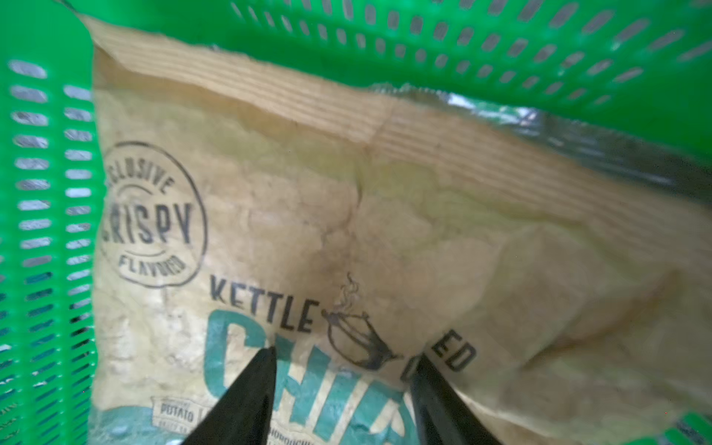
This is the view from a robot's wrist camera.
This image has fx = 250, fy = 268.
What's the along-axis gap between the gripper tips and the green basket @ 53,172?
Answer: Roughly 20 mm.
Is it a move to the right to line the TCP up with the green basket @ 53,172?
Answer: Nope.
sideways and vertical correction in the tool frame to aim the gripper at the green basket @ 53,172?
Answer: Left by 101 mm, up by 63 mm.
